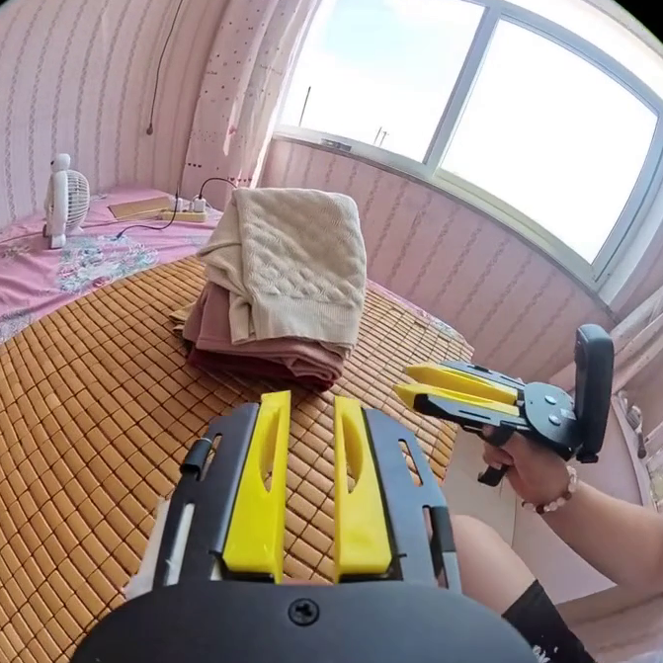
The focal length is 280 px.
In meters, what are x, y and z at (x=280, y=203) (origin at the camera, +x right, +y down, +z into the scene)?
(-0.078, -0.208, 0.426)

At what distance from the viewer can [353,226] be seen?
1.453 feet

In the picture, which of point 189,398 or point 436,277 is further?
point 436,277

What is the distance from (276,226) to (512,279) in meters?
1.125

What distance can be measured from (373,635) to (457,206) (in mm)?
1360

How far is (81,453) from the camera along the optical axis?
0.244 m

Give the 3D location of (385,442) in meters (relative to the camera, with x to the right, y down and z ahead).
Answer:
(0.020, 0.038, 0.091)

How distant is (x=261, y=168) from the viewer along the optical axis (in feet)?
4.456

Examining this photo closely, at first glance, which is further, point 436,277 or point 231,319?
point 436,277

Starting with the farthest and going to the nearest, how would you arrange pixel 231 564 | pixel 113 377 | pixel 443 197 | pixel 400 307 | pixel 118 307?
pixel 443 197, pixel 400 307, pixel 118 307, pixel 113 377, pixel 231 564

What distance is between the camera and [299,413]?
405mm

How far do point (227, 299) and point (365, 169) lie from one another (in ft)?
3.801

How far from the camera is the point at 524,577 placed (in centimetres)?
25.5

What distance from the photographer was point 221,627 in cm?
2.9

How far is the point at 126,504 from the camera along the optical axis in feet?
0.724

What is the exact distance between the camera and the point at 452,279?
4.050 ft

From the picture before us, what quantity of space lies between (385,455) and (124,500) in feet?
1.073

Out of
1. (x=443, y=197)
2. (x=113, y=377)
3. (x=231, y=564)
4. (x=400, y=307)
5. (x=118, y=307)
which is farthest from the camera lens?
(x=443, y=197)

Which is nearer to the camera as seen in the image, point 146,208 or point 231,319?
point 231,319

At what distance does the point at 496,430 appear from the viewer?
189 millimetres

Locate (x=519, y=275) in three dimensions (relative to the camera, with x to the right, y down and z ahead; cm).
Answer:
(82.3, -28.6, 108.9)

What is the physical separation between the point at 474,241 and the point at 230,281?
112.3cm

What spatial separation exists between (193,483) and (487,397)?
236mm
